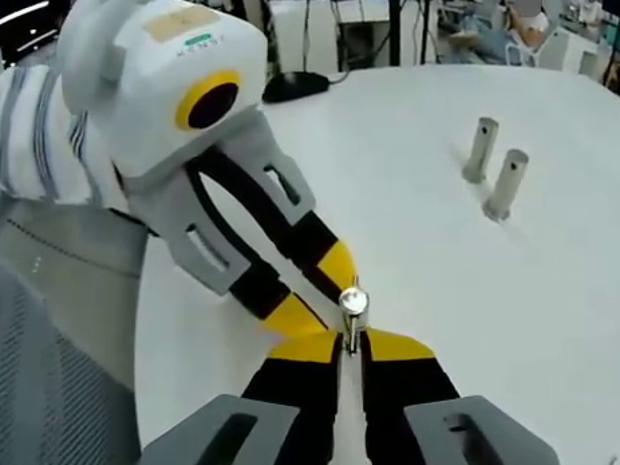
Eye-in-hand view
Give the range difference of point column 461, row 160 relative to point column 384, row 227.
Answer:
Roughly 42 millimetres
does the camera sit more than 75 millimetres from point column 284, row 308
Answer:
Yes
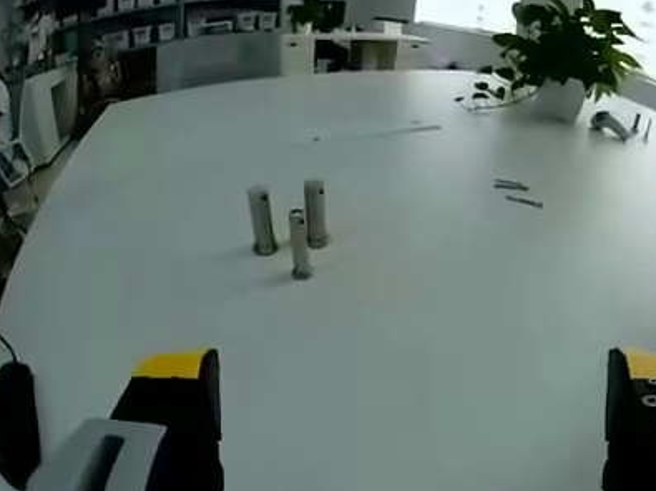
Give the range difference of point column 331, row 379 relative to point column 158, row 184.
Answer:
Roughly -225 millimetres
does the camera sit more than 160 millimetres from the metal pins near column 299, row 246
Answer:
Yes
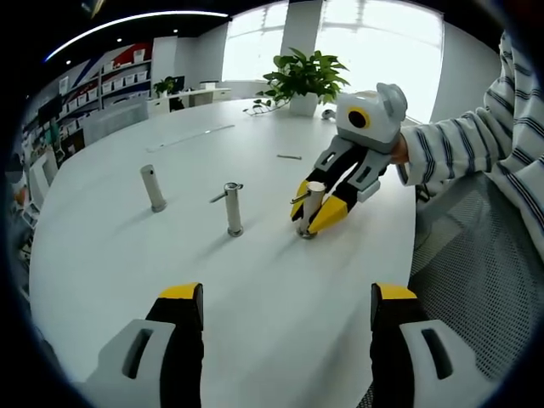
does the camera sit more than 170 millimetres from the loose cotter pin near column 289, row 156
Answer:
Yes
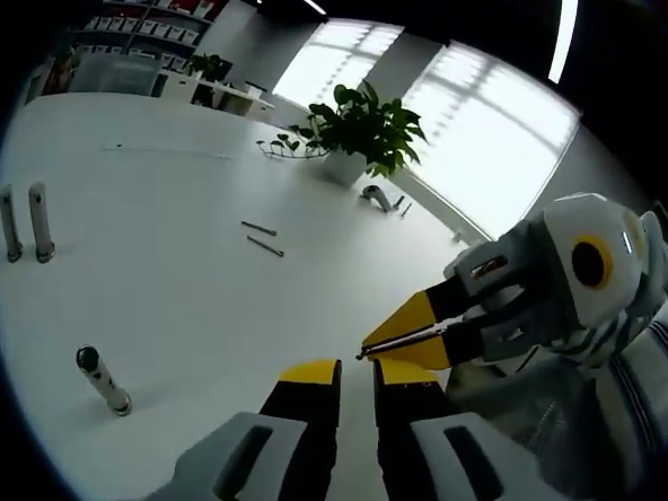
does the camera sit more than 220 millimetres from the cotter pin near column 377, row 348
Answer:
No
